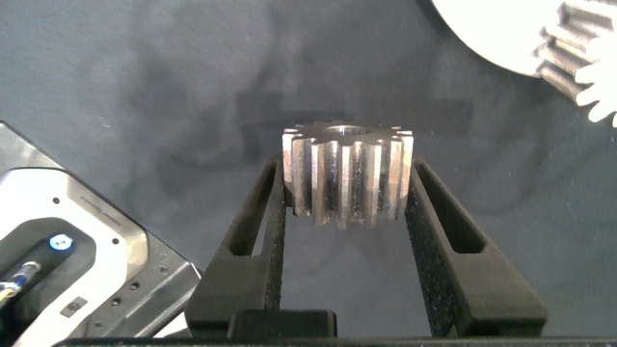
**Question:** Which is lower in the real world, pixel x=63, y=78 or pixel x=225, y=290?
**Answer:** pixel x=63, y=78

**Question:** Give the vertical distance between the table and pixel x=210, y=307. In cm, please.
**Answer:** 10.3 cm

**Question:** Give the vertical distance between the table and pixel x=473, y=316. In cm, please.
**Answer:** 9.9 cm

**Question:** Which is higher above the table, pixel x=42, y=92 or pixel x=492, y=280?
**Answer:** pixel x=492, y=280

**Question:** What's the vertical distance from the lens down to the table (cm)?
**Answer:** 13.7 cm

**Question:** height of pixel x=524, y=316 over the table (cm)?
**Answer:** 9.8 cm

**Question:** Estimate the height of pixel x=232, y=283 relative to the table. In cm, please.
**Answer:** 9.7 cm

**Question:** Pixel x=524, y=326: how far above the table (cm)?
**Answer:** 9.9 cm

